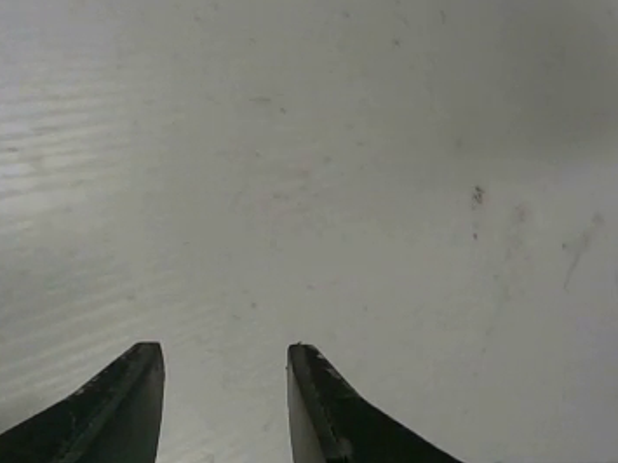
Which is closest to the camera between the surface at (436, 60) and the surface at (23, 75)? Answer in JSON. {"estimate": "surface at (23, 75)"}
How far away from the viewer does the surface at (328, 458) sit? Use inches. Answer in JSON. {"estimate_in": 3.3}
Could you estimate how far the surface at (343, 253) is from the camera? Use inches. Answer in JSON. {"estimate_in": 10.0}
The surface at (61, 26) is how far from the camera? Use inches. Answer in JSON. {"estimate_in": 7.7}
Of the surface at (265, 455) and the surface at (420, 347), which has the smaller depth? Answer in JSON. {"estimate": "surface at (265, 455)"}
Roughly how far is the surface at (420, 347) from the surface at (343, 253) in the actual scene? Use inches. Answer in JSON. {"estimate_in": 2.1}
